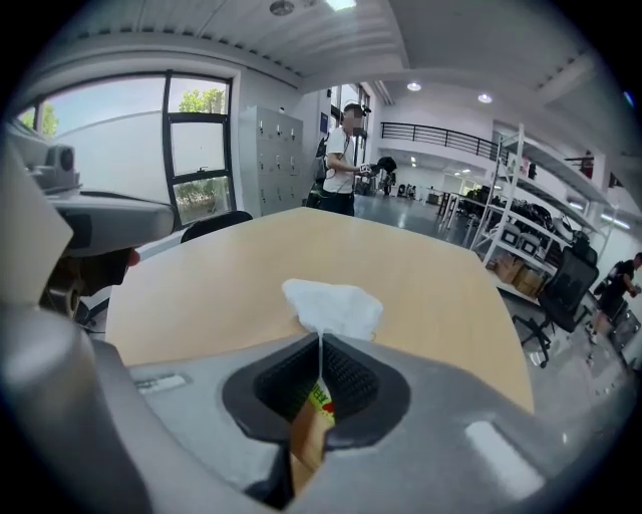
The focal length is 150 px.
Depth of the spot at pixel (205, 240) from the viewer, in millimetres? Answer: Approximately 470 millimeters
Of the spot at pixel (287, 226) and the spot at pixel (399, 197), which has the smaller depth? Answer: The spot at pixel (287, 226)
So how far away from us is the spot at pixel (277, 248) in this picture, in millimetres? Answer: Approximately 457 millimeters
